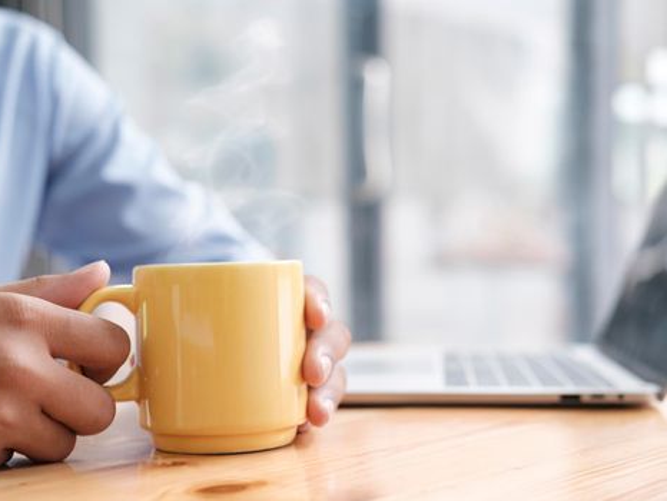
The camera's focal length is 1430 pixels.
(1) Work out how far the yellow ceramic mug seen at (215,352) is from the camera's viewpoint. I need it in millimeters. Return JSON.
Solution: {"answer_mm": 717}
(2) Work out how far the laptop keyboard is from the camera's viewpoint. I need it in millimeters. Return JSON.
Solution: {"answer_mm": 951}
(3) Work out how far the mug rim is from the camera's viewpoint. I need it in millimeters. Return JSON.
Solution: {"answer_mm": 718}
(4) Work out how far the surface at (123,135) is from the camera's viewpoint. I need it in millimeters. Return JSON.
Solution: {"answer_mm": 1299}
(5) Work out how far the surface at (158,374) is from the camera's viewpoint. I need it in millimeters. Return JSON.
Solution: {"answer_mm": 729}
(6) Work out how far the surface at (192,252) is from the camera's viewpoint. I need it in millimeters. Return JSON.
Solution: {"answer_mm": 1232}
